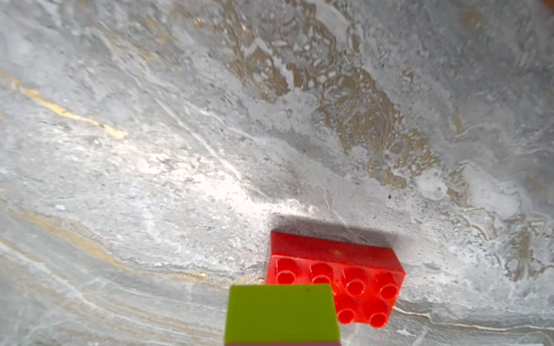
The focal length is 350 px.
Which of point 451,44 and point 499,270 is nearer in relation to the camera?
point 451,44

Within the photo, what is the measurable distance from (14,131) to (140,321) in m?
0.10

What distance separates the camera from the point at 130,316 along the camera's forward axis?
0.597 ft

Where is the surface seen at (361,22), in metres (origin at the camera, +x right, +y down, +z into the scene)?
(0.032, -0.052, 0.136)

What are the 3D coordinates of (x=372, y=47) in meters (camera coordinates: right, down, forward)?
(0.038, -0.045, 0.139)

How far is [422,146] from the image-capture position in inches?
6.04

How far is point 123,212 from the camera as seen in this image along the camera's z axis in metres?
0.16

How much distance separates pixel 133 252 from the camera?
0.551 feet

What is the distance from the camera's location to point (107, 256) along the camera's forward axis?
169mm

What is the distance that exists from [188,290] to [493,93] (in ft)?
0.55

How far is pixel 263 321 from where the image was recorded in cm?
9.4

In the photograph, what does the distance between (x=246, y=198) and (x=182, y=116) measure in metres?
0.04

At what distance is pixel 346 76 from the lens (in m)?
0.14

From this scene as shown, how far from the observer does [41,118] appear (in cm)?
14.5

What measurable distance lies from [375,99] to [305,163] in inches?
1.52

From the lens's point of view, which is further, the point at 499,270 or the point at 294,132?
the point at 499,270

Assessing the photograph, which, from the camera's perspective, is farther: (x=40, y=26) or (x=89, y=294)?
(x=89, y=294)

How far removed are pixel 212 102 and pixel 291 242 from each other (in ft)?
0.22

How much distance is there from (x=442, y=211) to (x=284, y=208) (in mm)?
77

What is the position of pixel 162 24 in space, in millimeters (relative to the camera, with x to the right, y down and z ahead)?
(-42, -50, 134)

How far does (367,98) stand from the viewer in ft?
0.48
